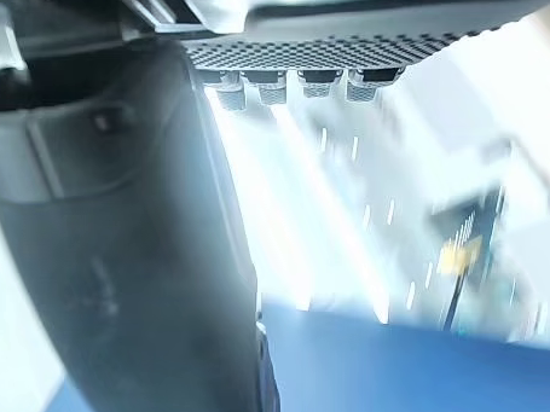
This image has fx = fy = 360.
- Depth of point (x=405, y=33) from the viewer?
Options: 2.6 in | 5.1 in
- 2.6 in
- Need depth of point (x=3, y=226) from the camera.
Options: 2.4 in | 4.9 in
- 2.4 in
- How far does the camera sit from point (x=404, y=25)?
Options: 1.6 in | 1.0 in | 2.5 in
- 2.5 in
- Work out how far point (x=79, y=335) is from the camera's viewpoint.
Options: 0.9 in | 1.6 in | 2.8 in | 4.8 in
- 2.8 in
